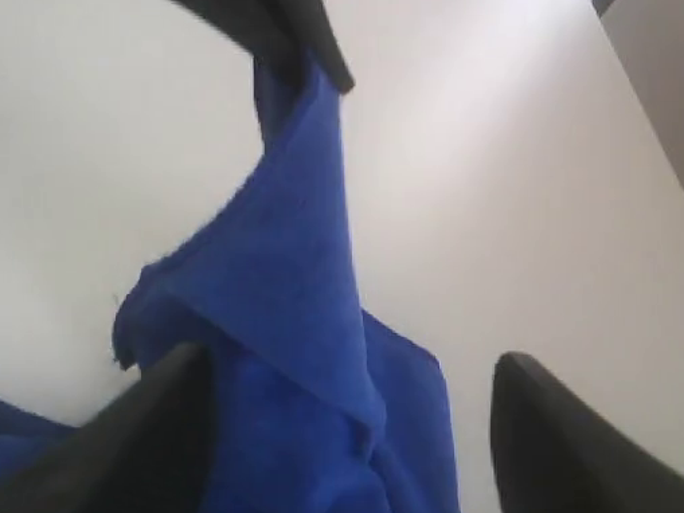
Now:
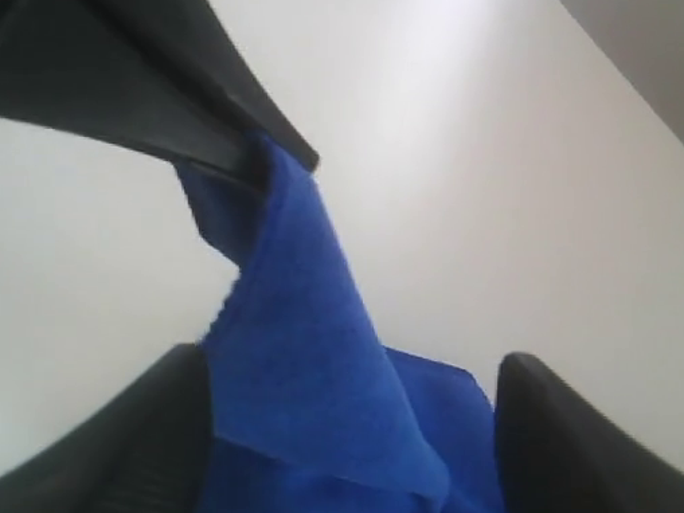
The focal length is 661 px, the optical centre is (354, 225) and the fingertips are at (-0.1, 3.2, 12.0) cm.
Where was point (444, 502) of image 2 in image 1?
[375, 444]
